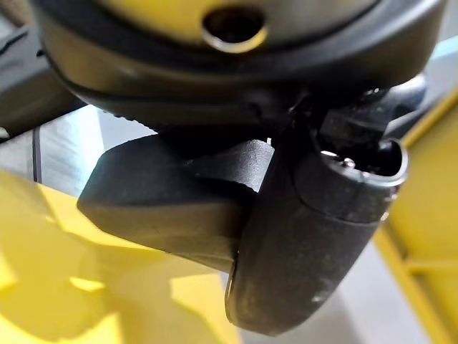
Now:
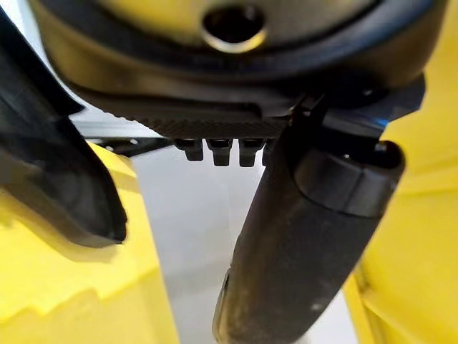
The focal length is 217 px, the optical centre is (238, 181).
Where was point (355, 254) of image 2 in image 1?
on the gripper
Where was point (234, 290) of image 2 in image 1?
on the gripper
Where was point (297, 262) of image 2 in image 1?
on the gripper
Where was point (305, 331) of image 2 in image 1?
on the gripper
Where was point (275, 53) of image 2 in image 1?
on the gripper
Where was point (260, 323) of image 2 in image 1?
moved
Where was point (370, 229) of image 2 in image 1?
on the gripper
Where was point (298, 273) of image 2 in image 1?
on the gripper
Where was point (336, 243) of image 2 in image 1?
on the gripper
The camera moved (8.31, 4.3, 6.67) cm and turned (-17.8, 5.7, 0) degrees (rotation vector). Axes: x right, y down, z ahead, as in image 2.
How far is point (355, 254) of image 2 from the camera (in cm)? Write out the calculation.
Match in image 1: it moves with the camera, so can't triangulate
Depth by eye ≈ 6.7 cm
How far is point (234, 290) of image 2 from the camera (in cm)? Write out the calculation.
Match in image 1: it moves with the camera, so can't triangulate
Depth by eye ≈ 8.7 cm
